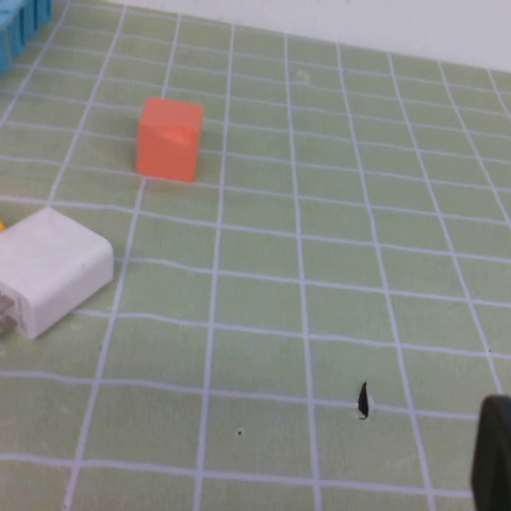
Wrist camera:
the orange cube real width: 0.037 meters
the white charger-the orange cube closer to camera: The white charger
